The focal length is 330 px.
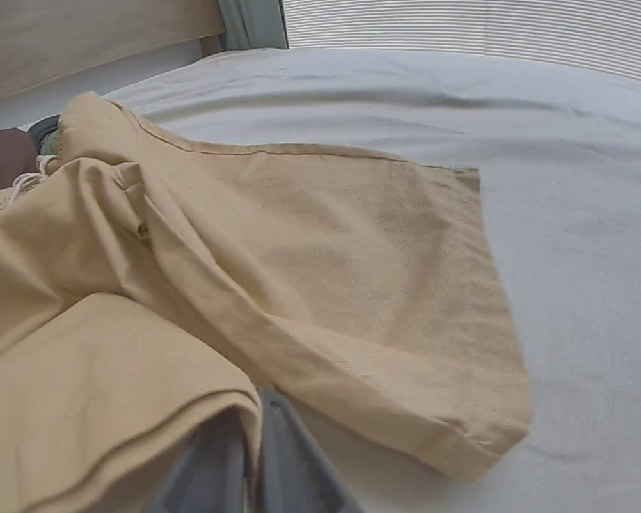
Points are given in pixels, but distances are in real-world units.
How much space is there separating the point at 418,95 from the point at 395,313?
0.388 meters

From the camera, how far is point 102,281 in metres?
0.140

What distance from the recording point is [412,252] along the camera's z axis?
19.5cm

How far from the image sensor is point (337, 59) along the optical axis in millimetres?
774

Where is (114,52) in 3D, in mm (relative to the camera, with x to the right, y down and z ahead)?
(-608, -623, 769)

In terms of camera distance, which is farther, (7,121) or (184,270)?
(7,121)

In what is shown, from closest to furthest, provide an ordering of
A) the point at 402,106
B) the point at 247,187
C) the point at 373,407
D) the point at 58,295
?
the point at 373,407
the point at 58,295
the point at 247,187
the point at 402,106

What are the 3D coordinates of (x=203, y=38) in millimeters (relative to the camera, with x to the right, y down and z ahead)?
(-425, -838, 1060)

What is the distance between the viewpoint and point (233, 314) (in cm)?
11.2

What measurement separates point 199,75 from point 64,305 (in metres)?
0.825

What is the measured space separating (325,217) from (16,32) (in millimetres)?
981

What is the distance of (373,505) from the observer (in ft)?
0.338

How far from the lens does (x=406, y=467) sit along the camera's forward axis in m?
0.113

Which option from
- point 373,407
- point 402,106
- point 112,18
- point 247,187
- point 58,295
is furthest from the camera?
point 112,18

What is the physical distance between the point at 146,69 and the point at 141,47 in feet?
0.262

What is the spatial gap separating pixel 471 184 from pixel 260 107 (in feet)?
1.075

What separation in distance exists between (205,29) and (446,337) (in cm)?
132.4

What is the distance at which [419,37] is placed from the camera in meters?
0.930

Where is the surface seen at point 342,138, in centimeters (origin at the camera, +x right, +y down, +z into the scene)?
(2.6, -12.2, 33.8)

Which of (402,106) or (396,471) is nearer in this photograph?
(396,471)

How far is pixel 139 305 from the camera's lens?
129mm

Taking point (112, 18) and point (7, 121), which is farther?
point (112, 18)

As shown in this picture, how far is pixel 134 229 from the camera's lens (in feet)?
0.438
